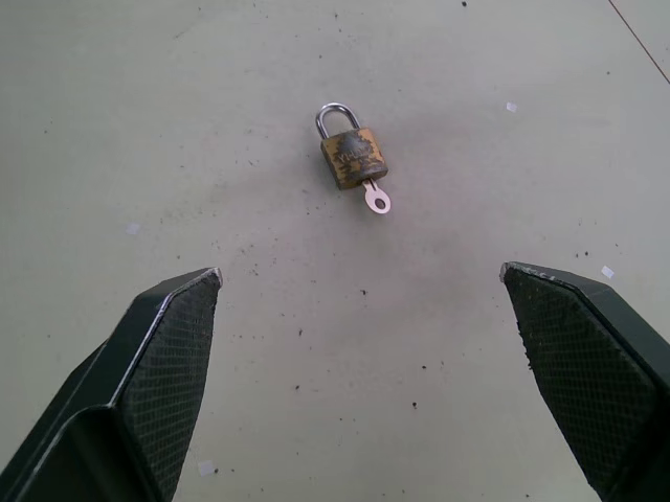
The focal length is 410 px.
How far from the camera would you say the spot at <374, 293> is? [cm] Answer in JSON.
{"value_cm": 17.4}
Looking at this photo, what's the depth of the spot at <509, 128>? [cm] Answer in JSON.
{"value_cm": 20.5}
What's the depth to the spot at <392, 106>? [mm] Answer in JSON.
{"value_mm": 204}
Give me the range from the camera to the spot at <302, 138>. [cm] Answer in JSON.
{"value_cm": 19.6}
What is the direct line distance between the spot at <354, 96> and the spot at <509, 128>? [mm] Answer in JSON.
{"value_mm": 79}
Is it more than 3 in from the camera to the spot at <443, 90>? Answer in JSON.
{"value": true}
